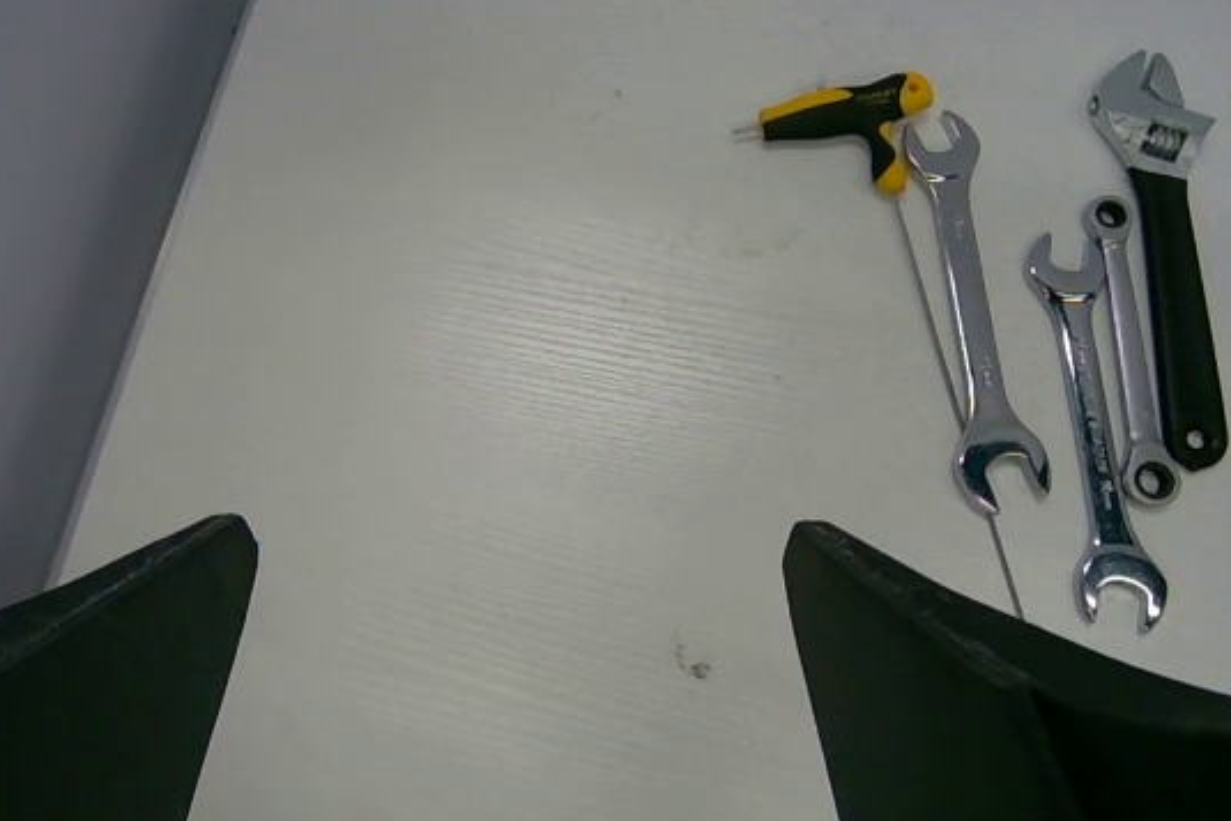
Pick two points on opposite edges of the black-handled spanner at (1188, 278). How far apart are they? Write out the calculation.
True size: about 18.0 cm
Endpoints: (1138, 54), (1226, 447)
Apparent size = sqrt((1226 - 1138)^2 + (447 - 54)^2) = 403 px
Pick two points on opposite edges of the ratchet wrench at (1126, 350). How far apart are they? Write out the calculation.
True size: about 13.6 cm
Endpoints: (1098, 200), (1156, 505)
Apparent size = sqrt((1156 - 1098)^2 + (505 - 200)^2) = 310 px
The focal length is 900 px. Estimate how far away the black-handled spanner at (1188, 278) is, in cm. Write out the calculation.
Distance from the camera = focal length * true size / apparent size = 900 * 18.0 / 403 = 40.2 cm
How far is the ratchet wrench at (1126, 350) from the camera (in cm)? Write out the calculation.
Distance from the camera = focal length * true size / apparent size = 900 * 13.6 / 310 = 39.5 cm
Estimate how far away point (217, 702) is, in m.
0.136
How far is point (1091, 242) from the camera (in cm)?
39.2
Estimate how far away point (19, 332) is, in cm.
40.9
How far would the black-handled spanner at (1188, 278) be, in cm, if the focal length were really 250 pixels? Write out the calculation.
Distance from the camera = focal length * true size / apparent size = 250 * 18.0 / 403 = 11.2 cm
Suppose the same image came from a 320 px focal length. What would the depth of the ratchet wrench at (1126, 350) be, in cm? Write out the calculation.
Distance from the camera = focal length * true size / apparent size = 320 * 13.6 / 310 = 14.0 cm
